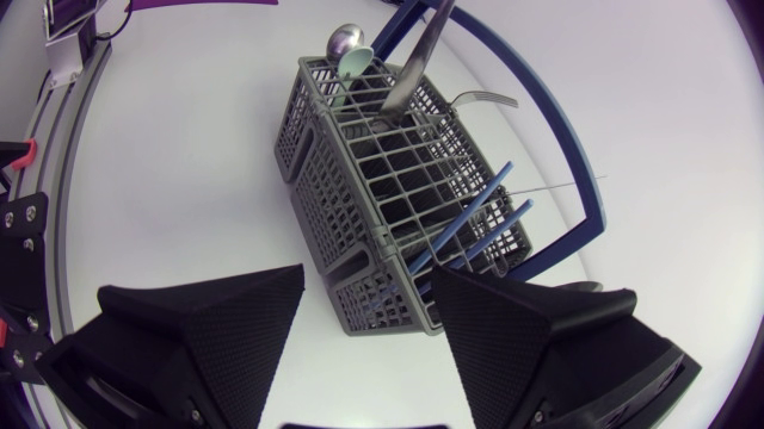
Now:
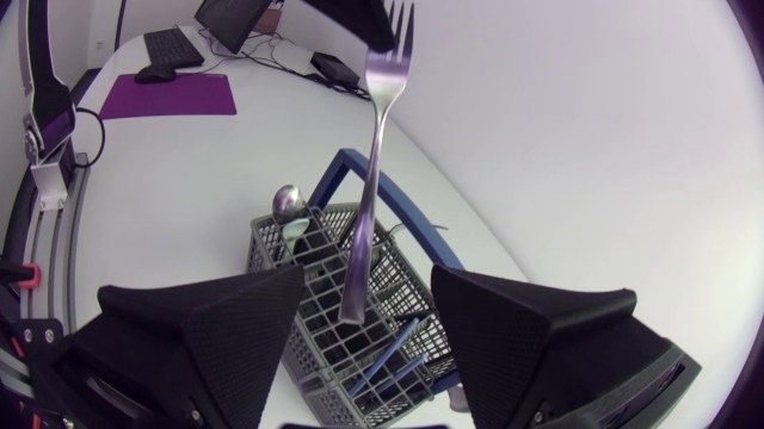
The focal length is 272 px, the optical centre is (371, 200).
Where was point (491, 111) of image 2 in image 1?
[543, 38]
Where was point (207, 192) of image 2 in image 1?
[240, 64]
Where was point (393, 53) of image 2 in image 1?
out of view
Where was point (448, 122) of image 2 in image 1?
hidden
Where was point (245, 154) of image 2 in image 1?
[285, 36]
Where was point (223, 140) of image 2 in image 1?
[262, 23]
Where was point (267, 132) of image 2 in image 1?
[310, 22]
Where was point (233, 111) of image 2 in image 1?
[273, 2]
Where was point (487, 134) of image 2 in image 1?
[537, 60]
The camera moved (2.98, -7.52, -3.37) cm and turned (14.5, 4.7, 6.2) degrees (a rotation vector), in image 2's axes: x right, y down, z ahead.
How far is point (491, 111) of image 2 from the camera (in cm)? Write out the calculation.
In image 1: (543, 38)
Lens distortion: too large to triangulate
Estimated depth: about 67.8 cm
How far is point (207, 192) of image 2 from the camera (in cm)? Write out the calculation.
In image 1: (240, 64)
Lens distortion: too large to triangulate
Estimated depth: about 37.4 cm
